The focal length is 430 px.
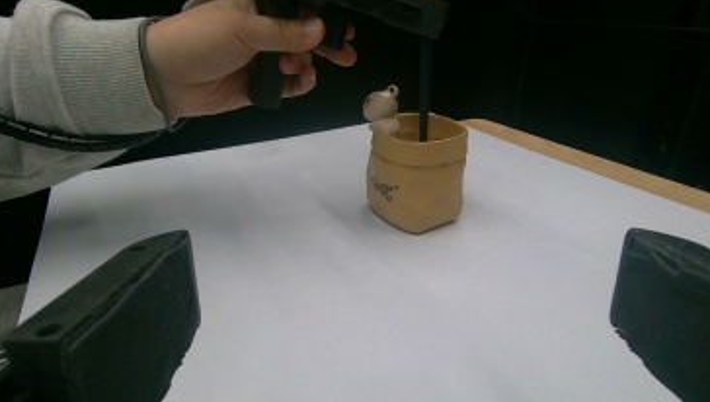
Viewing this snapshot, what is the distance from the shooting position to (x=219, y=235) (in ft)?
1.115

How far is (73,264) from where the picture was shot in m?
0.305

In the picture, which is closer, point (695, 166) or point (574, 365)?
point (574, 365)

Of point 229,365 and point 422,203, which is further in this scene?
point 422,203

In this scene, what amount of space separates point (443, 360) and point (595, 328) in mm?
94

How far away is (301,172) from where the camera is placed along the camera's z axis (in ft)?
1.488

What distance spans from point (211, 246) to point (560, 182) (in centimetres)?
33.4

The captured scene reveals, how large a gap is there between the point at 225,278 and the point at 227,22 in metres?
0.168

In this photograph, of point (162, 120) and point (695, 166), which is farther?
point (695, 166)

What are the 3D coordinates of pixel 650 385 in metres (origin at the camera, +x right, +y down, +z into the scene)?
(0.146, 0.091, 0.201)

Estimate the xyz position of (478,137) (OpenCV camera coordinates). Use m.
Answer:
(0.162, -0.082, 0.551)

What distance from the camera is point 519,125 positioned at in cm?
152.4

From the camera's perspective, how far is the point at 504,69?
144.7 cm

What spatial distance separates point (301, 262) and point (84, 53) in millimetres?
194

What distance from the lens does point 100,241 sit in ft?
1.097

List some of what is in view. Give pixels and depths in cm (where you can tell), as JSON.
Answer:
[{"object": "pen", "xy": [424, 73]}, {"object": "pot", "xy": [416, 174], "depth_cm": 31.5}]

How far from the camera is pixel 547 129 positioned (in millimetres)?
1444

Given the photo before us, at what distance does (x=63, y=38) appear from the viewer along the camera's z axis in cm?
27.3
